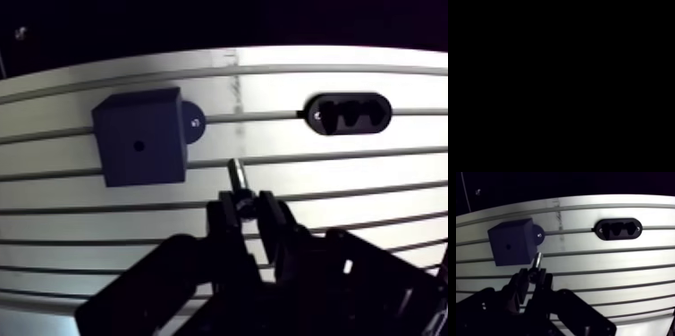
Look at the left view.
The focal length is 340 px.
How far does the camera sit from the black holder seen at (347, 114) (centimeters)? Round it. 34 centimeters
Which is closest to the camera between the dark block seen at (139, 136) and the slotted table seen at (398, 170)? the dark block
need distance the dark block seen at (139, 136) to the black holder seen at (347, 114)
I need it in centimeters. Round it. 21 centimeters
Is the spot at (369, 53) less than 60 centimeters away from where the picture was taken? yes
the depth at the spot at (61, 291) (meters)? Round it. 0.45 meters
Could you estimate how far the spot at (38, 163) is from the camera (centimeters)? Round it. 37 centimeters
